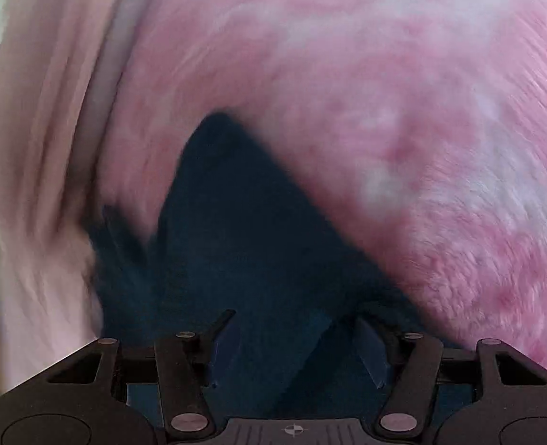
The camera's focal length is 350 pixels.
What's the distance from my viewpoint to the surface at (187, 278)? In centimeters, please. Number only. 21.6
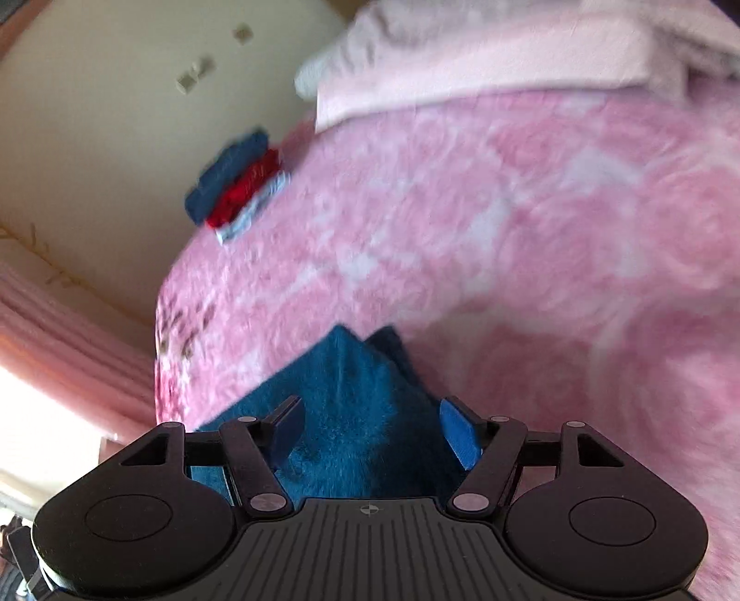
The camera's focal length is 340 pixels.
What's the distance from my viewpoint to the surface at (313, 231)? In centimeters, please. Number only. 50.6
